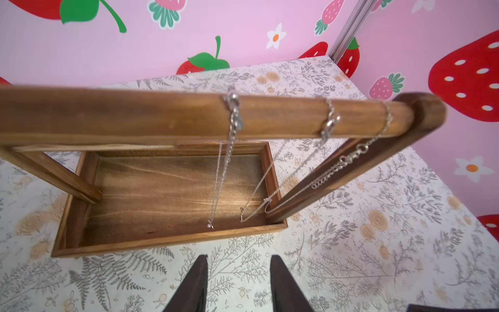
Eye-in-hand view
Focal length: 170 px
Query: Say whether the brown wooden jewelry display stand located at (139,185) is less than 20cm from the pincer tips.
1: No
2: Yes
Result: 1
